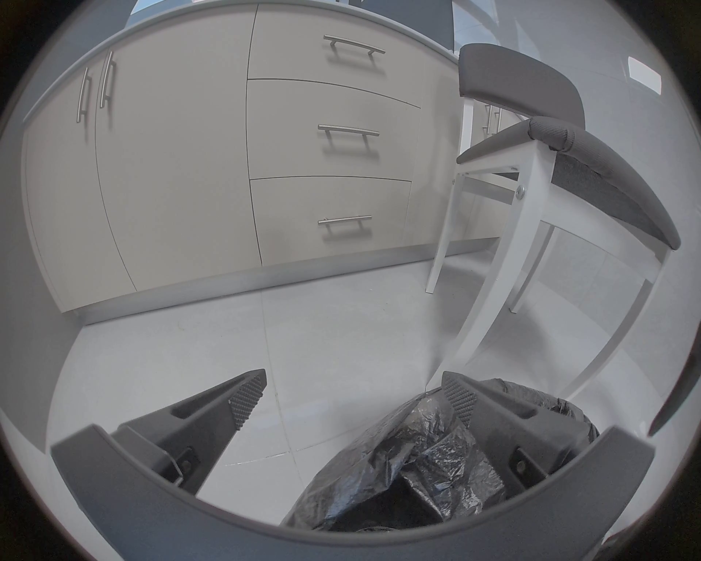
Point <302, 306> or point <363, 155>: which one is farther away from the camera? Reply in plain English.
Point <302, 306> is more distant.
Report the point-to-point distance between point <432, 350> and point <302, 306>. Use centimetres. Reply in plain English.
My estimate is 37.1 cm.
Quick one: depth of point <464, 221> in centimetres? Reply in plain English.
73.1 cm, roughly.
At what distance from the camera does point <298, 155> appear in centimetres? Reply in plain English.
Roughly 37.6 cm.
